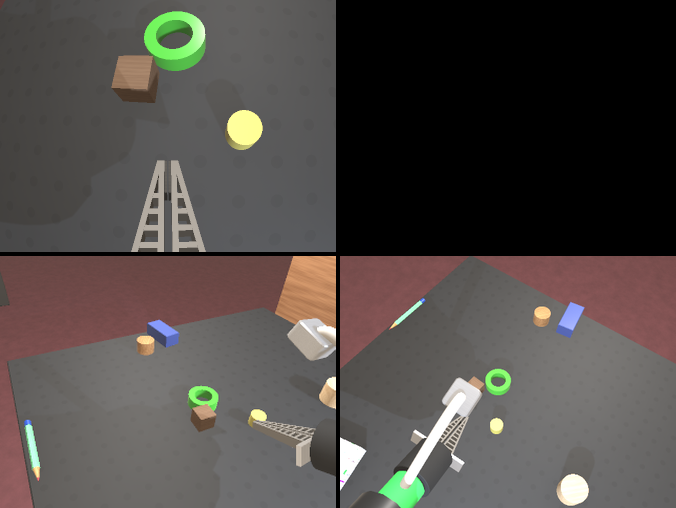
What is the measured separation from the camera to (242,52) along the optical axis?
198 millimetres

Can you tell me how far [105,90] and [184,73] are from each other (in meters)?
0.073

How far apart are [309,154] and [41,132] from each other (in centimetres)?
24.0

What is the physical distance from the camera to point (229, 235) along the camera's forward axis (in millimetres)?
160

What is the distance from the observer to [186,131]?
187 millimetres

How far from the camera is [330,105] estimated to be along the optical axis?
0.172 m

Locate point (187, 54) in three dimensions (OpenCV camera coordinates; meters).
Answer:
(0.016, -0.057, 0.183)

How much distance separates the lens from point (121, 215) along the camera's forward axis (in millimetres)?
176

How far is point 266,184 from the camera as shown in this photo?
0.166m

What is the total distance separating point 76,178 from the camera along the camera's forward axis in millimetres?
190

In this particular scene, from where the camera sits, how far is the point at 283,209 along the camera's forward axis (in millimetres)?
158

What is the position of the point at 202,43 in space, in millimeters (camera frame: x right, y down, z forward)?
(28, -67, 184)

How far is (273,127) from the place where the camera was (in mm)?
176

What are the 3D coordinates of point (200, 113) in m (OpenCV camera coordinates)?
(0.026, -0.010, 0.189)
